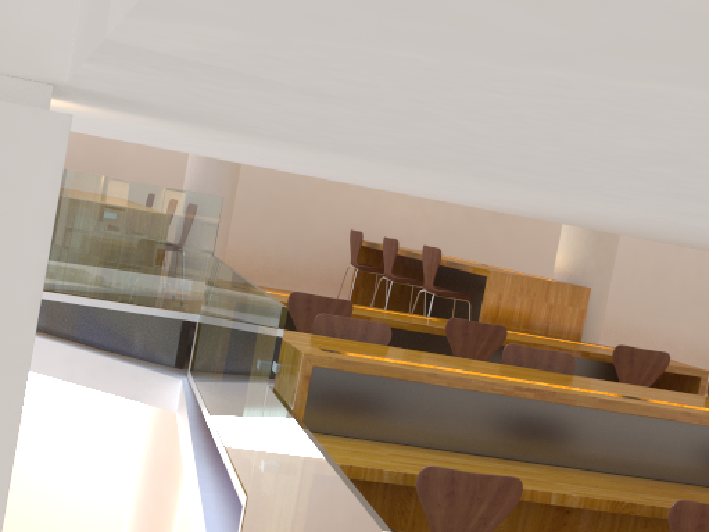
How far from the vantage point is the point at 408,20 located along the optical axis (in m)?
0.49

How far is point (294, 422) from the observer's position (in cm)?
415

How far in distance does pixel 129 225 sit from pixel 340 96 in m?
7.00

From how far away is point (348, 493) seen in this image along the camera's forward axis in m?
3.26

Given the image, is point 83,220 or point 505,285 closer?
point 83,220

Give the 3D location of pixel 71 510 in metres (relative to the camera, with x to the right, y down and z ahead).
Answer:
(-2.67, 2.31, 11.45)

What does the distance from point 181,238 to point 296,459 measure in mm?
3994

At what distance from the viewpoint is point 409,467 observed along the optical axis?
4572 millimetres

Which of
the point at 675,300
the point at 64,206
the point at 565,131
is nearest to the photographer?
the point at 565,131

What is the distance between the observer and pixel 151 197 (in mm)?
7734

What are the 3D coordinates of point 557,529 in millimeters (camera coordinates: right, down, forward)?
(845, 1104, 5200)

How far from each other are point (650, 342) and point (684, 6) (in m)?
11.2

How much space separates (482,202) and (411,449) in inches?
102

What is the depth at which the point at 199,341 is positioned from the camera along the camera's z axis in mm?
7682

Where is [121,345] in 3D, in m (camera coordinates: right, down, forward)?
(-1.53, 0.52, 8.00)

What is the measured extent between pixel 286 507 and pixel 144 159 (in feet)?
25.4

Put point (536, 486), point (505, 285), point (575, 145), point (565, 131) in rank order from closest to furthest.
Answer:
point (565, 131), point (575, 145), point (536, 486), point (505, 285)

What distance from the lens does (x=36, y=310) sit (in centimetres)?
123

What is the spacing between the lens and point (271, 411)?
4.65m

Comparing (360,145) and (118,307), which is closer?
(360,145)

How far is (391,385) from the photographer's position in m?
4.99

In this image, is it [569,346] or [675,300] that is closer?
[569,346]

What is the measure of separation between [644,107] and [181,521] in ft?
37.9
